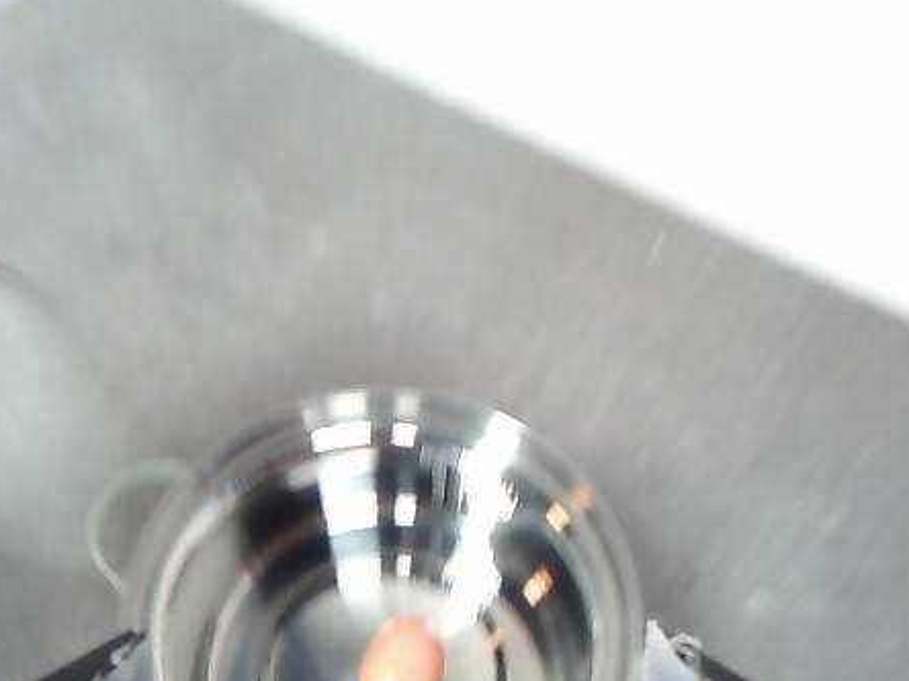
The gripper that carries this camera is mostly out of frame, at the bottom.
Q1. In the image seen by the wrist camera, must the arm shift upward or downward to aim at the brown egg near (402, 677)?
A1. Down.

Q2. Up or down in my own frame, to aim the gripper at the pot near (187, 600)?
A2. Down.

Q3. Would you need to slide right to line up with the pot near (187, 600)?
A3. No.

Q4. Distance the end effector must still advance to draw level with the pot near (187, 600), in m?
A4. 0.278m.

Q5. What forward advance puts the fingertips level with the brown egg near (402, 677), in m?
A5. 0.286m.

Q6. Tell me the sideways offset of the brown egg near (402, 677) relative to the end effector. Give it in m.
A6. 0.006m left.

